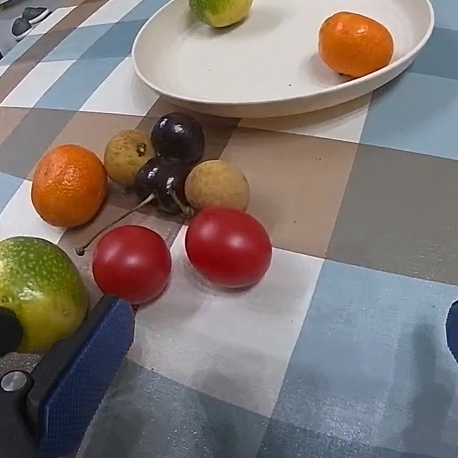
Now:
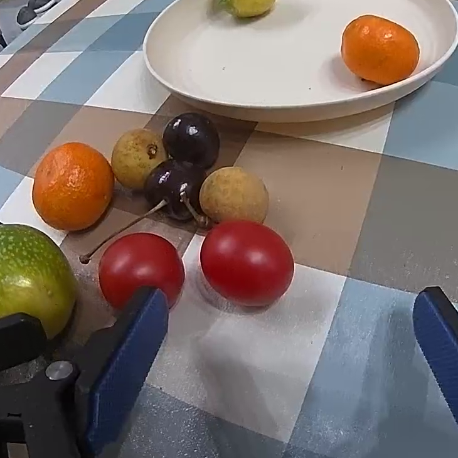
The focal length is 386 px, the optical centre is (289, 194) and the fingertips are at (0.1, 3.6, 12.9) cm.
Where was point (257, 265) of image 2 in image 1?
[237, 249]
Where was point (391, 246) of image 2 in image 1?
[368, 229]
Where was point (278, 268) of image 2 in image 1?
[257, 251]
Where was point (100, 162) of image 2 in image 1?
[93, 161]
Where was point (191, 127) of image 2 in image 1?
[176, 125]
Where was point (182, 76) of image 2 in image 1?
[169, 79]
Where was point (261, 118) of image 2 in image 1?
[243, 115]
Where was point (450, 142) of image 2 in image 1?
[425, 128]
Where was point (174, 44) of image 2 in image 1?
[160, 50]
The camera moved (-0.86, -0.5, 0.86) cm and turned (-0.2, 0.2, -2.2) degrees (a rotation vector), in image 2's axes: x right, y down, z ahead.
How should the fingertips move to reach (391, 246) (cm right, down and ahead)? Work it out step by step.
Match in image 1: (368, 229)
Lens distortion: too large to triangulate
Estimated depth ≈ 13.6 cm
Right of the camera = (x - centre x) × depth / focal length = (391 - 289) × 13.6 / 386 = 3.6 cm
Down from the camera = (y - centre y) × depth / focal length = (246 - 194) × 13.6 / 386 = 1.8 cm
Offset = (right, down, depth) - fingertips = (3.6, 1.8, 13.6) - (0.1, 3.6, 12.9) = (3.5, -1.8, 0.7) cm
Would closing now pinch that exact spot? maybe
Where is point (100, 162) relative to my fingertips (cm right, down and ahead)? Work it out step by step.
Match in image 1: (93, 161)
Lens distortion: noticeable, but triangulation still works here
With the camera's turn undone = (93, 161) rotated by (0.2, -0.2, 2.2) degrees = (93, 152)
Parallax in y = 152 - 162 = -10 px
Pixels from centre = 152 - 194 = -42 px
Depth = (focal length × move down - pixels from centre × move ahead) / parallax = (386 × (-0.5) - (-42) × 0.86) / (-10) = (-193 - (-36.12)) / (-10) = -156.88 / (-10) = 15.7 cm
Right of the camera ≈ -8.4 cm
Down from the camera ≈ -1.4 cm
Offset = (right, down, depth) - fingertips = (-8.4, -1.4, 15.7) - (0.1, 3.6, 12.9) = (-8.5, -5.0, 2.8) cm
Would closing now pinch that exact spot? no
